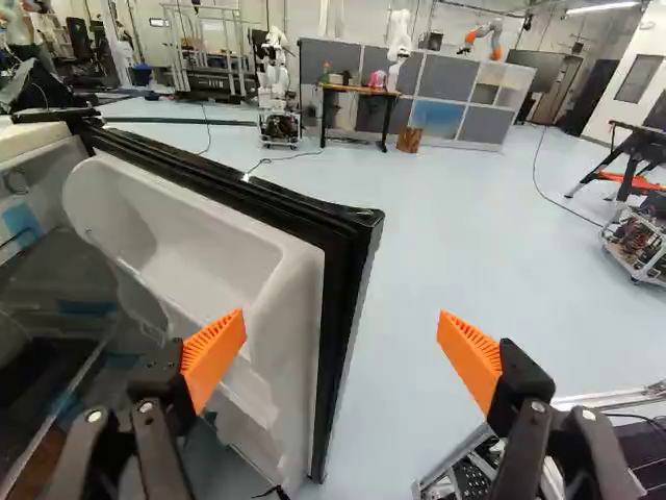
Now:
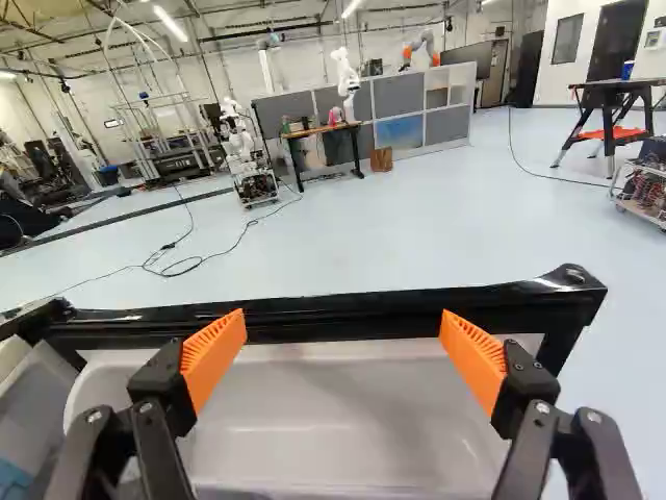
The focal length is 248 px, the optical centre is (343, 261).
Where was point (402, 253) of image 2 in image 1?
[391, 227]
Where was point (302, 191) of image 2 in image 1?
[323, 146]
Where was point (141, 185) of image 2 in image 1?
[169, 94]
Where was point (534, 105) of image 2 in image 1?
[582, 136]
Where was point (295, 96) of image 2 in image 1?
[343, 46]
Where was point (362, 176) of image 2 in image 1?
[385, 150]
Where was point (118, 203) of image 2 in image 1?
[143, 105]
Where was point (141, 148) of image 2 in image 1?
[179, 56]
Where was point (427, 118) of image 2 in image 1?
[468, 111]
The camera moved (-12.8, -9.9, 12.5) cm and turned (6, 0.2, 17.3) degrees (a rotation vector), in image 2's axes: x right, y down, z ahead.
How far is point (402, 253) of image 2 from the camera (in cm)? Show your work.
In image 1: (391, 227)
Lens distortion: small
Corrected for the turn = (391, 227) rotated by (-6, -0.2, -17.3) degrees = (381, 240)
Disparity in x = 381 - 402 = -21 px
Pixels from centre = 381 - 343 = 38 px
Depth = (focal length * move right - pixels from centre * move ahead) / disparity = (248 * (-12.8) - 38 * 12.5) / (-21) = (-3174.4 - 475) / (-21) = -3649.4 / (-21) = 173.8 cm
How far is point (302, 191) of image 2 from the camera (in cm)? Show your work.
In image 1: (323, 146)
Lens distortion: small
Corrected for the turn = (323, 146) rotated by (-6, -0.2, -17.3) degrees = (295, 186)
Disparity in x = 295 - 302 = -7 px, too small to triangulate
Depth by eye: about 339.0 cm
